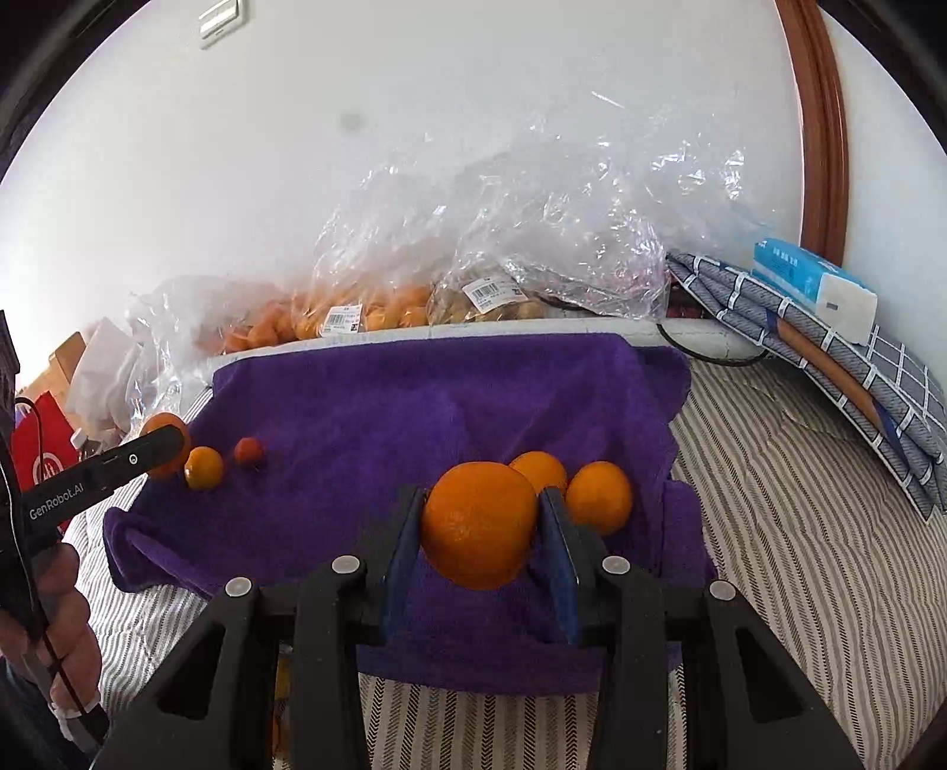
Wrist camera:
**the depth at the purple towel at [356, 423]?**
~24.8 centimetres

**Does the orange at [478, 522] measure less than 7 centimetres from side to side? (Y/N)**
Y

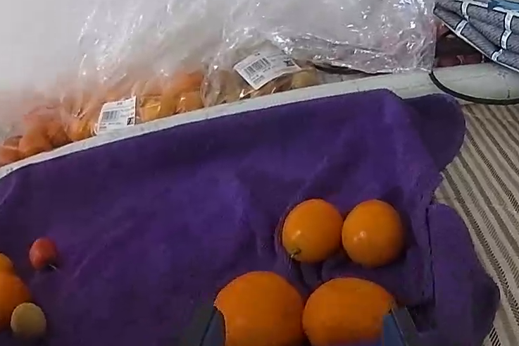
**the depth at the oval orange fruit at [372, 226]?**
~21.1 centimetres

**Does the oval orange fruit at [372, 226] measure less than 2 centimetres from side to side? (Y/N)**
N

